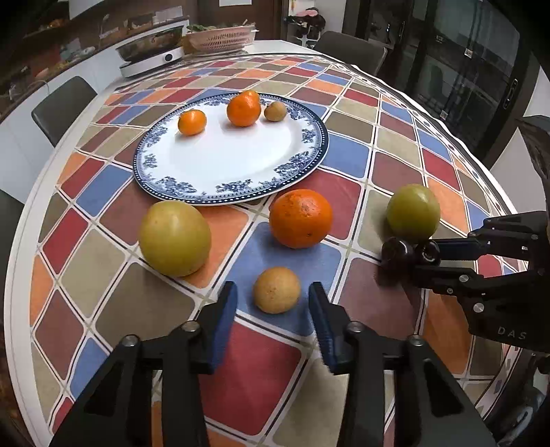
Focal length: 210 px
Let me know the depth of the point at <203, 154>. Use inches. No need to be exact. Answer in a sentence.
It's about 8 inches away.
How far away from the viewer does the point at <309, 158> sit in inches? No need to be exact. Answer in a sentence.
It's 7 inches away.
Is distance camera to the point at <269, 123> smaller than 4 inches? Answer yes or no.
no
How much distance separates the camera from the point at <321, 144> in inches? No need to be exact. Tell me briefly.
About 8 inches.
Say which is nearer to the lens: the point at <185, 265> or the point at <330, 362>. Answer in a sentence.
The point at <330, 362> is closest.
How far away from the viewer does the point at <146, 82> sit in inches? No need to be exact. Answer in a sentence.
The point at <146, 82> sits about 16 inches away.
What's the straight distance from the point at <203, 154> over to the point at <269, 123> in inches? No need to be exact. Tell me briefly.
Close to 4 inches.
